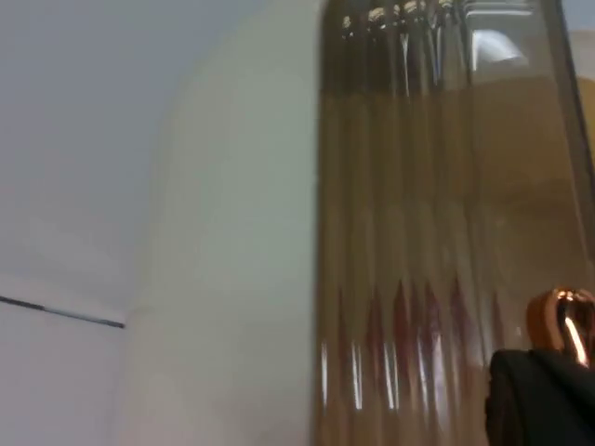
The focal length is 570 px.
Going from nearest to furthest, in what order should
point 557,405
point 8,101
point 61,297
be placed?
point 557,405
point 8,101
point 61,297

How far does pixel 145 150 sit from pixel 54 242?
9.8 cm

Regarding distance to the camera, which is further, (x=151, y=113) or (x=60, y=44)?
(x=151, y=113)

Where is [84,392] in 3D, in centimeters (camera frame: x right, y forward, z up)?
(-15.3, 40.5, -11.2)

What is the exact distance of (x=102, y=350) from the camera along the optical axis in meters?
0.414

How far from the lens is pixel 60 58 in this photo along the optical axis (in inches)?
13.91

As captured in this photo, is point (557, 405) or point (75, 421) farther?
point (75, 421)

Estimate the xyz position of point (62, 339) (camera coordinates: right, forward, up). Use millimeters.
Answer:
(-159, 383, -71)

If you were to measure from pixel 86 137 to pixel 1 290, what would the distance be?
4.31 inches

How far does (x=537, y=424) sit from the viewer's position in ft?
0.287

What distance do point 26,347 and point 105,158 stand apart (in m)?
0.132

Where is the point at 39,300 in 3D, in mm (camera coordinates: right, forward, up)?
(-165, 363, -42)

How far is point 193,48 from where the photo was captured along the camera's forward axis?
0.455 metres

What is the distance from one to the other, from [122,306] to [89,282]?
3.8 centimetres

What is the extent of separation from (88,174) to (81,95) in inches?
2.01

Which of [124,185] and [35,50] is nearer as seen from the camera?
[35,50]

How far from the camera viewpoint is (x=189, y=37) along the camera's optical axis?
1.473ft

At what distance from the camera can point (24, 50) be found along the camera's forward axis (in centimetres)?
33.2

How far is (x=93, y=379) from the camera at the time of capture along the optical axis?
411 mm

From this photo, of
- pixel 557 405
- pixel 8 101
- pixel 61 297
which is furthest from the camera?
pixel 61 297

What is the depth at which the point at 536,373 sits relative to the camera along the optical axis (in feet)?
0.340

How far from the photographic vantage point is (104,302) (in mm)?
409

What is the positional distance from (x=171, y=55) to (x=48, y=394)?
0.257m
